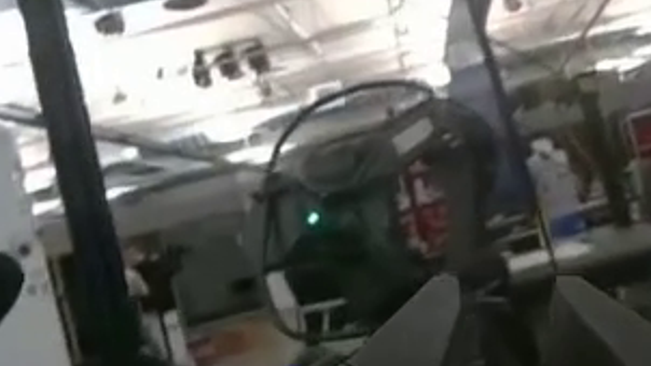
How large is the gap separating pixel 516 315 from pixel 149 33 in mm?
4747

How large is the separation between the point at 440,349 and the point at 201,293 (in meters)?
5.11

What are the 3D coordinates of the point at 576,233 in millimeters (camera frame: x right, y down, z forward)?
(592, 120, 1580)

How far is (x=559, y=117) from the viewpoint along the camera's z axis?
1.68 meters

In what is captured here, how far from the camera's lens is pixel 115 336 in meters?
0.74

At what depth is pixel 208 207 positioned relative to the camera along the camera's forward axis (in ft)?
17.50

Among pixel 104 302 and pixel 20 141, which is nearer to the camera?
pixel 104 302

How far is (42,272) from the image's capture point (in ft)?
14.14

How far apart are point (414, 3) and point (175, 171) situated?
2.14 metres

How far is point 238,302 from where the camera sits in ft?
16.71

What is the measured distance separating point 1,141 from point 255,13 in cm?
181.3

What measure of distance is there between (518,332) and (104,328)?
1.369 ft

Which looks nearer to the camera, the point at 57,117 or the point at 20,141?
the point at 57,117

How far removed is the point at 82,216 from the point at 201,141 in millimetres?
4739

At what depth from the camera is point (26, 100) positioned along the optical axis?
15.341 feet

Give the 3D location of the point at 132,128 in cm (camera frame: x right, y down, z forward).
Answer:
(-137.2, -40.1, 537.7)

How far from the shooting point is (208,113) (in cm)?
541.9

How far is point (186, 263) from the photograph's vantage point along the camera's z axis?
16.659ft

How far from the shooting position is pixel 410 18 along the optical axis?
512.4 centimetres

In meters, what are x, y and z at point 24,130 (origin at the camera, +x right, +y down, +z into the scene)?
(-1.848, -0.331, 4.712)
